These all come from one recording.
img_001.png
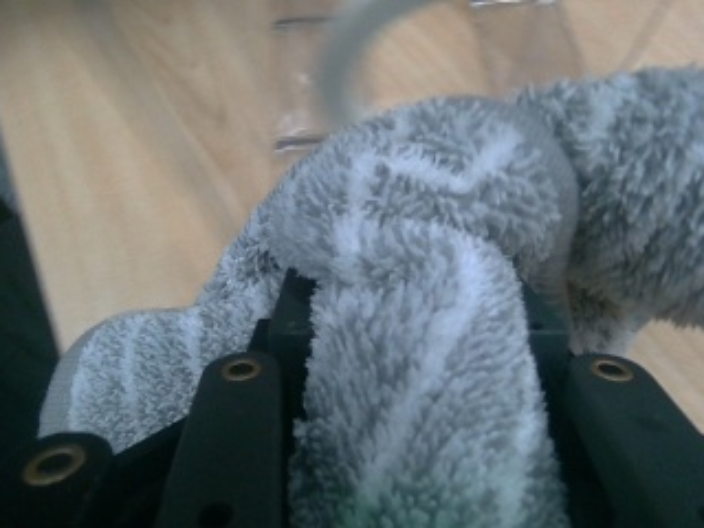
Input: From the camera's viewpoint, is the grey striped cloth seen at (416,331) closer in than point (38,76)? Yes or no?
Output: yes
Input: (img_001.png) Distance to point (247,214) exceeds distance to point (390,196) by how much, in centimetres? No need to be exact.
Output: 12 cm
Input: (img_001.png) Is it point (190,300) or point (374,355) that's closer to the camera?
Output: point (374,355)
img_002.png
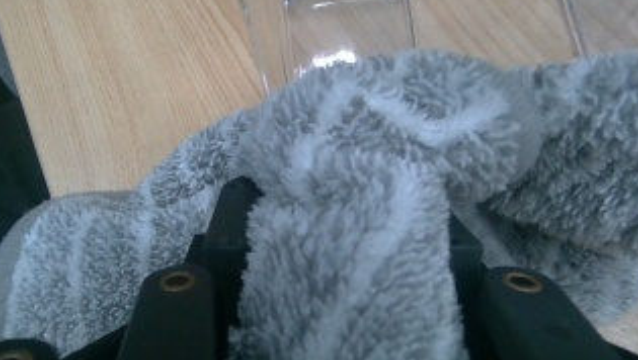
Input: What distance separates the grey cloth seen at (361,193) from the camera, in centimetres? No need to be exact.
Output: 8 cm
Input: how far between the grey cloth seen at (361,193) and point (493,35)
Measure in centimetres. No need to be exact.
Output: 12 cm
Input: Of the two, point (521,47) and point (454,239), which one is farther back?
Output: point (521,47)
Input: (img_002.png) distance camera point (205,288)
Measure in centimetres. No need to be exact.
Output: 7 cm
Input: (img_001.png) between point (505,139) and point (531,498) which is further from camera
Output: point (505,139)
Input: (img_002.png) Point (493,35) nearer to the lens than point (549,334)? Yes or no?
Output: no
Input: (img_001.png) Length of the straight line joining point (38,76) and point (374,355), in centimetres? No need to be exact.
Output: 27 cm
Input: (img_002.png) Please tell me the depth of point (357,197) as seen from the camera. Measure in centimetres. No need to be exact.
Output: 8 cm
